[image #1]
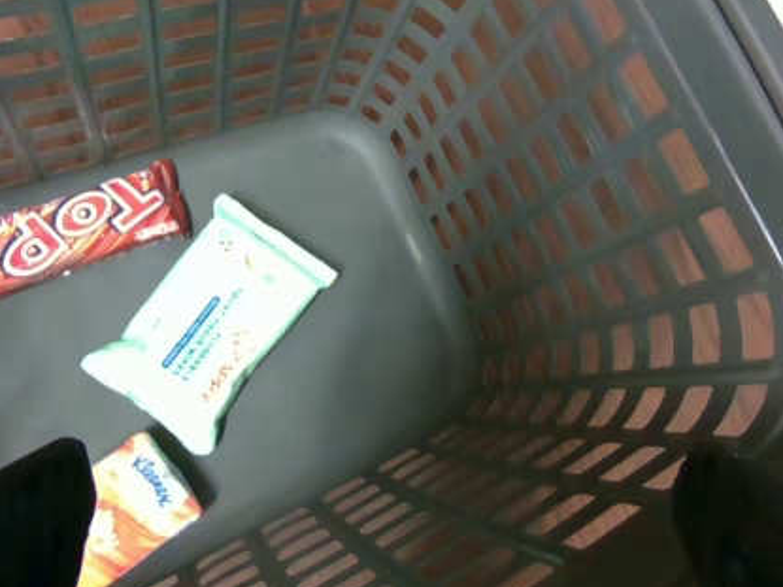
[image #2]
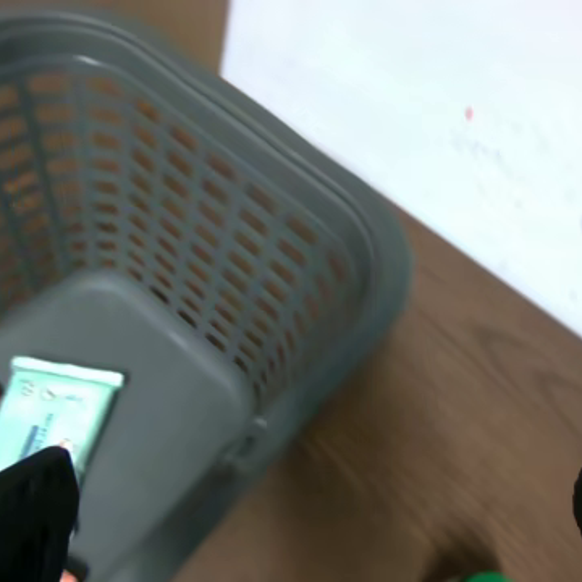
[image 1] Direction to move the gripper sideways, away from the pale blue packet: right.
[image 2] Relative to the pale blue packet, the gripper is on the right.
